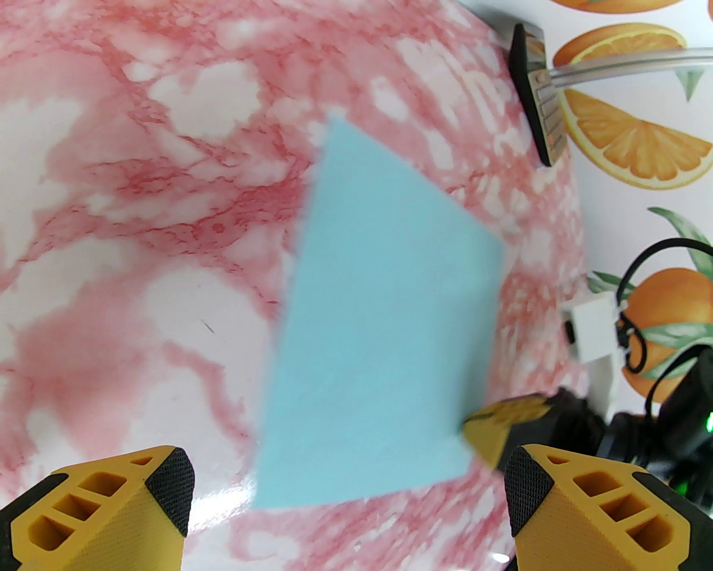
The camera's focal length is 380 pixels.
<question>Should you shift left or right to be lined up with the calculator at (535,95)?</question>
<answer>Right</answer>
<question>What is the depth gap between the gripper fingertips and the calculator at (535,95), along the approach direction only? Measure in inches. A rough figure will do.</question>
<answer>Around 13 in</answer>
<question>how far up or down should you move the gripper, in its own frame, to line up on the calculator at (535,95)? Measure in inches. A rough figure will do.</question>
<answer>Up 5 in</answer>
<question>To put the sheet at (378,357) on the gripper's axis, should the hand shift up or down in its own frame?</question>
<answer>Down</answer>
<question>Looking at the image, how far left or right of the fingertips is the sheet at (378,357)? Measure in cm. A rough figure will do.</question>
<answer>Right 3 cm</answer>
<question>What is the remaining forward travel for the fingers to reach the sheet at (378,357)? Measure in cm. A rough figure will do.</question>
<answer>Around 10 cm</answer>
